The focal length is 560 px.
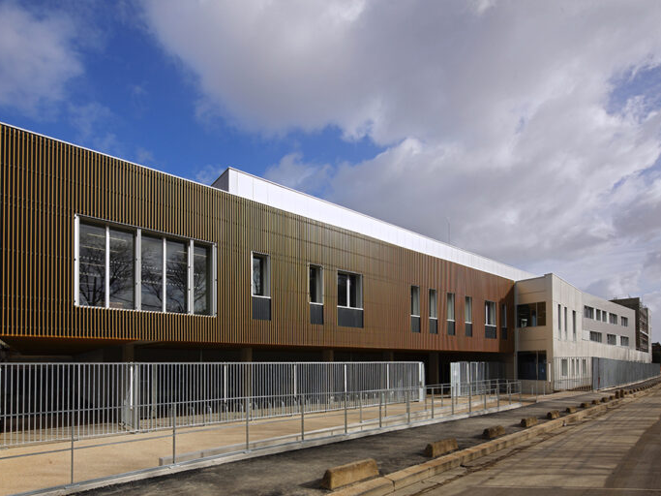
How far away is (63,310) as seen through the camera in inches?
575

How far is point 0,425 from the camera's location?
48.7ft

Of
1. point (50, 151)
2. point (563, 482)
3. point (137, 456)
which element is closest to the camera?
point (563, 482)

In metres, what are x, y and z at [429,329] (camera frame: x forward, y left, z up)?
(30.39, -5.35, -4.43)

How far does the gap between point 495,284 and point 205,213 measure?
26270 mm

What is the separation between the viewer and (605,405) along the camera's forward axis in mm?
28255

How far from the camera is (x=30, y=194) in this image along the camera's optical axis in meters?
14.3

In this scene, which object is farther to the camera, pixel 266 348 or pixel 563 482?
pixel 266 348

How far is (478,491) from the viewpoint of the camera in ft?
31.0

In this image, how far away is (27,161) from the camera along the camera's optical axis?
14.4 m

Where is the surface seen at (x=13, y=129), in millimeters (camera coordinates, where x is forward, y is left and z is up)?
(14163, 8049, 3005)

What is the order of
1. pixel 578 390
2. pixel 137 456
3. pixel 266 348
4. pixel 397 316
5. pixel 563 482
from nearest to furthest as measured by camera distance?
pixel 563 482 < pixel 137 456 < pixel 266 348 < pixel 397 316 < pixel 578 390

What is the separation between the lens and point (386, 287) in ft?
89.4

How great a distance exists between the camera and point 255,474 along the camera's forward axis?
10.8 meters

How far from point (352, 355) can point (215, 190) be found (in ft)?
47.1

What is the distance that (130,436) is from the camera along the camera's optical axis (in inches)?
591

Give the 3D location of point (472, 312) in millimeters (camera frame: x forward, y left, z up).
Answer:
(35774, -9067, -4105)

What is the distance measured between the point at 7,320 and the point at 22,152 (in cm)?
426

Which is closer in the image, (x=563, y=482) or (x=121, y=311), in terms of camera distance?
(x=563, y=482)

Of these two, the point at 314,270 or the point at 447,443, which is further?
the point at 314,270

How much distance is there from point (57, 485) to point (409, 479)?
20.3 feet

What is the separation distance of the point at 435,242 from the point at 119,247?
24.7m

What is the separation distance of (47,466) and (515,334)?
36.2m
